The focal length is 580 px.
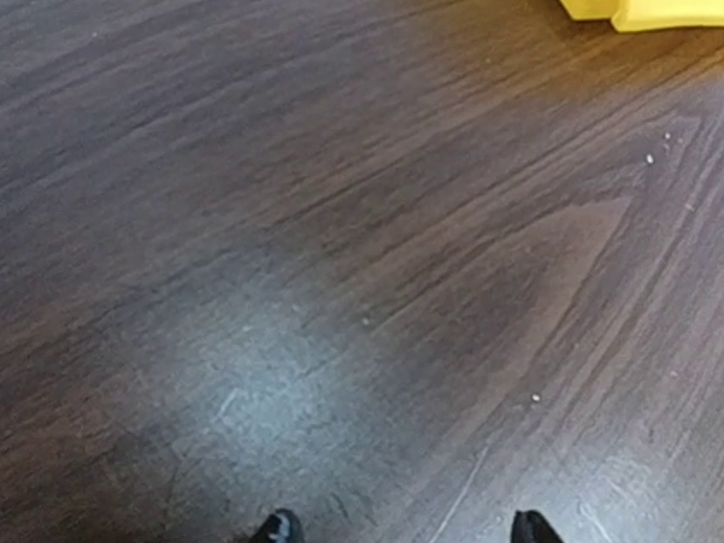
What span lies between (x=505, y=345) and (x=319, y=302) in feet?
0.176

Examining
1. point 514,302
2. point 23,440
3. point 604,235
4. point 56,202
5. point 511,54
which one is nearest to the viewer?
point 23,440

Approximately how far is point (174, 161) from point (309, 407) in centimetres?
7.6

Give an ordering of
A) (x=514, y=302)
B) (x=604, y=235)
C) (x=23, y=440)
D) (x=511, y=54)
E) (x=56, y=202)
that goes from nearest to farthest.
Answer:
1. (x=23, y=440)
2. (x=56, y=202)
3. (x=514, y=302)
4. (x=604, y=235)
5. (x=511, y=54)

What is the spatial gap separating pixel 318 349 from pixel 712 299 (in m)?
0.149

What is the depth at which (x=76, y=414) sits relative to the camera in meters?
0.122

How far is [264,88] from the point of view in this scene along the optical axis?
170 mm

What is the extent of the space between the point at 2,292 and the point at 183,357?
50mm

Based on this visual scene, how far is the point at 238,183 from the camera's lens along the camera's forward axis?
0.156 m

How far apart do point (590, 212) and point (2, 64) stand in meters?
0.199

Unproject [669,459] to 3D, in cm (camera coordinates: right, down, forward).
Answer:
(9.6, 6.1, 15.9)

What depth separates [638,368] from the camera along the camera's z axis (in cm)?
16.9

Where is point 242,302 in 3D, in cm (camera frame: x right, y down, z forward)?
(-3.0, 0.8, 14.4)

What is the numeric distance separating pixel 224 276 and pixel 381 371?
0.046m

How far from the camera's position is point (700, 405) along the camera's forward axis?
170 mm

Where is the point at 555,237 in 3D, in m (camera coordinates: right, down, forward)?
(0.062, -0.011, 0.179)

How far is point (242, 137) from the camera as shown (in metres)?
0.162

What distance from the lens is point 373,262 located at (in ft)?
0.518

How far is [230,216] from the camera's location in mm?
152

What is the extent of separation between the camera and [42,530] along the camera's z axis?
110mm

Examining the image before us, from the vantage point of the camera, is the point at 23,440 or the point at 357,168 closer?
the point at 23,440

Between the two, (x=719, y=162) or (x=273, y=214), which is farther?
(x=719, y=162)
